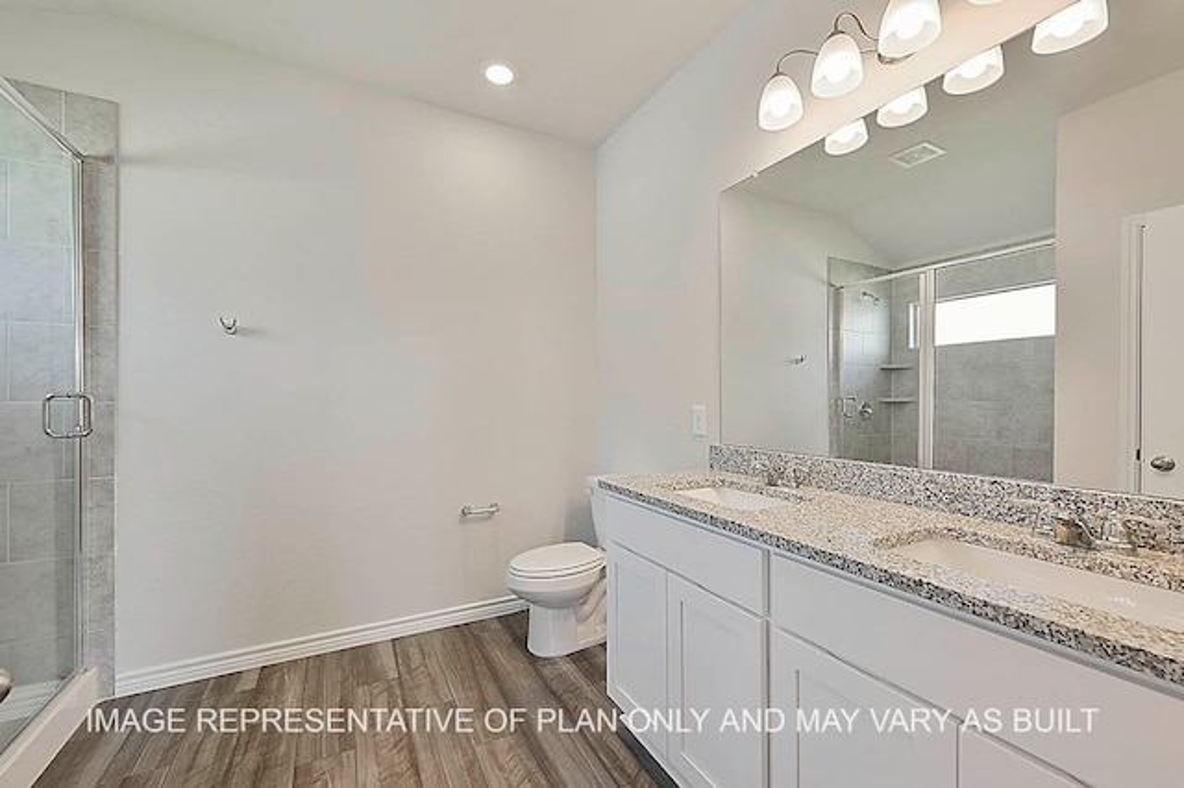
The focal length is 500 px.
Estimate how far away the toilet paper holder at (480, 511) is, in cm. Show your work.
Endpoints: (459, 513), (500, 509)
Physical size ≈ 21.7 cm
Size in the image = sqrt((500 - 459)^2 + (513 - 509)^2) = 41 px
Distance from the camera = focal length * physical size / size in the image = 500 * 21.7 / 41 = 264.6 cm
